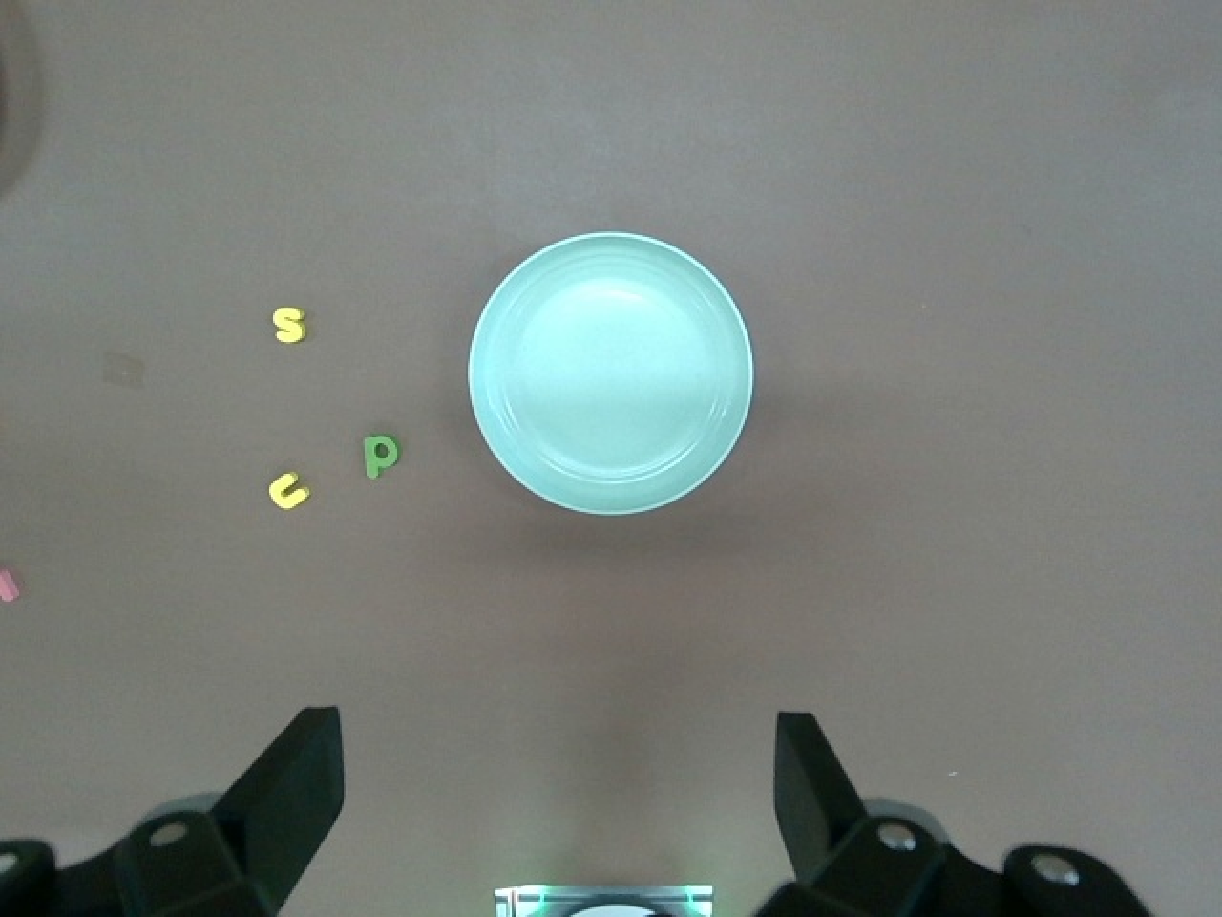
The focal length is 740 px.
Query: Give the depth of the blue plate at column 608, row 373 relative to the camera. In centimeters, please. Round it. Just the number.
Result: 54
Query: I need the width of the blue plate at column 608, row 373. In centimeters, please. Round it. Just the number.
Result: 20
